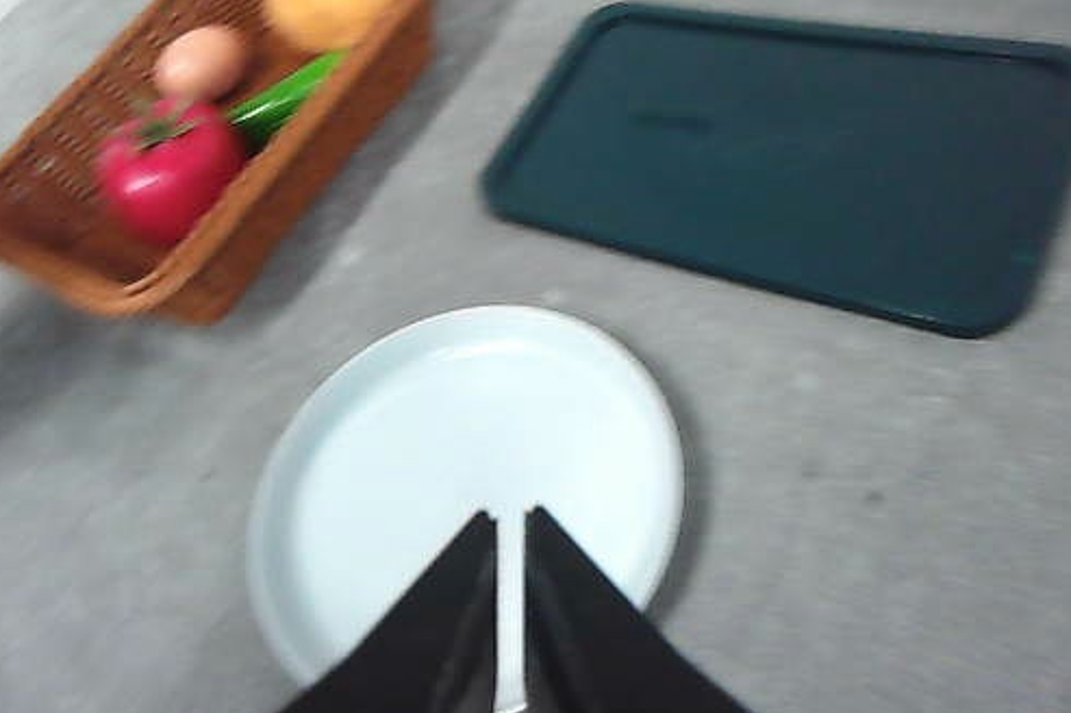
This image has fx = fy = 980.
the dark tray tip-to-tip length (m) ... 0.26
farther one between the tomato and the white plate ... tomato
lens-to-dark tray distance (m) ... 0.44
